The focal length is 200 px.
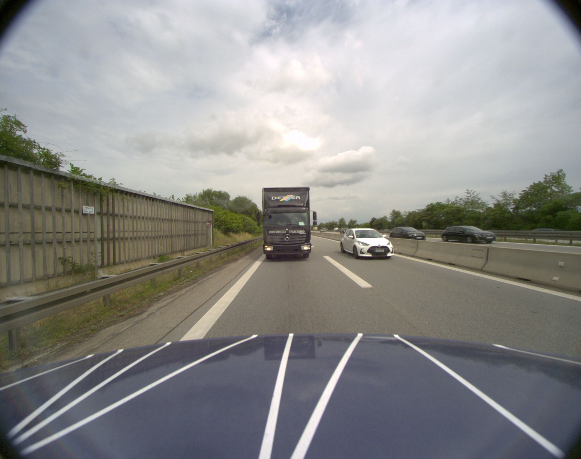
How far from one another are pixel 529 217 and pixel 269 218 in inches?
2175

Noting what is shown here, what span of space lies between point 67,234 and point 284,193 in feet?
26.9

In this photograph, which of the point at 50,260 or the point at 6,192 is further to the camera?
the point at 50,260

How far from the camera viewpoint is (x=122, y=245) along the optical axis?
672cm

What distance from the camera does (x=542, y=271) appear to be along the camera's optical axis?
5081mm

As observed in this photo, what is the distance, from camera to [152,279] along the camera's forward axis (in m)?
4.79

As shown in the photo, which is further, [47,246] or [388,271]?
[388,271]

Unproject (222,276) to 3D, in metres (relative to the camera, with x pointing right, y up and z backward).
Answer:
(-2.57, -1.65, -7.54)

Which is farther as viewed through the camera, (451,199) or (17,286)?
(451,199)

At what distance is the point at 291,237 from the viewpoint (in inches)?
366

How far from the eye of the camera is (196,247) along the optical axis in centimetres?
1226

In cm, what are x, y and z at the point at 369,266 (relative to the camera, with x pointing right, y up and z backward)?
(326, -145, -859)

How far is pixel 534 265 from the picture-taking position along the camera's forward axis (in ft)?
17.3

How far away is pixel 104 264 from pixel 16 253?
2.07m

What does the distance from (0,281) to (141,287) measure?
2376 millimetres

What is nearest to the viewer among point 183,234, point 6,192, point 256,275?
point 6,192

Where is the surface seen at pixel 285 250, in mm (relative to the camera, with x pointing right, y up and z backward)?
(-262, -856, -9435)

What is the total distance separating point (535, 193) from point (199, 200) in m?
61.6

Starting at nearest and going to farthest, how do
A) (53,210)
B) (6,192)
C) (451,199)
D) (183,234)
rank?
(6,192)
(53,210)
(183,234)
(451,199)

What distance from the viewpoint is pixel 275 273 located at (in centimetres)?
774

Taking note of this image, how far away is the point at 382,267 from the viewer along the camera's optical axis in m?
8.31

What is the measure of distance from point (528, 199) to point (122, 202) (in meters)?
63.6

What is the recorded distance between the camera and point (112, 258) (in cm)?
636
